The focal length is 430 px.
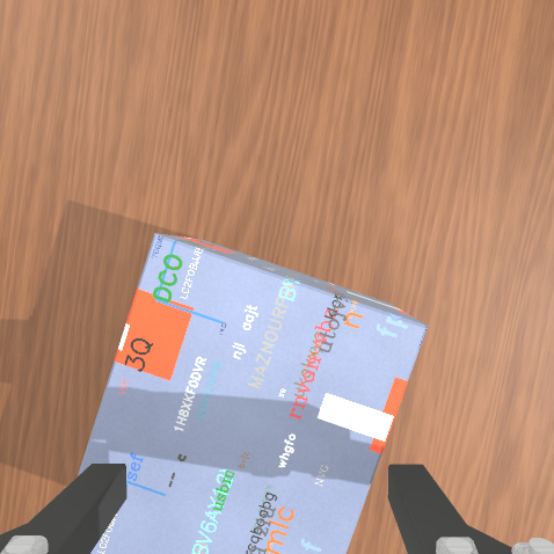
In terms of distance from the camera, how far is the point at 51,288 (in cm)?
17.6

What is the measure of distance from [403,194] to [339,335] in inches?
2.95

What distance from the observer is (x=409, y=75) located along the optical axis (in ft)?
0.525

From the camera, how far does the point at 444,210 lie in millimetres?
162

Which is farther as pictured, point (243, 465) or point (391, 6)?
point (391, 6)

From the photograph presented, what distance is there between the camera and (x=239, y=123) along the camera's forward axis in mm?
166

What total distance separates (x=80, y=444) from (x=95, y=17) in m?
0.170

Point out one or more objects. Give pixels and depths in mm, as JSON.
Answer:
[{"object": "box", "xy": [242, 425], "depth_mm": 118}]

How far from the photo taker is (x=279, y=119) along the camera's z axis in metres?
0.165

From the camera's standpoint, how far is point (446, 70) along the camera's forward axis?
15.9 cm

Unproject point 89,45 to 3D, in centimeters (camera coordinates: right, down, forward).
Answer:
(-7.3, -9.0, 16.9)

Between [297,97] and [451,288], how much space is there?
9.5 centimetres

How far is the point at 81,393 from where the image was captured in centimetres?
17.7

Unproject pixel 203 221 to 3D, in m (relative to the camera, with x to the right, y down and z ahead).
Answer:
(-0.029, -0.022, 0.169)

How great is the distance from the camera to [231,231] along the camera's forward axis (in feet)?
0.553

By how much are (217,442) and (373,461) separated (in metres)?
0.043

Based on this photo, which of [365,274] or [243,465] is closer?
[243,465]
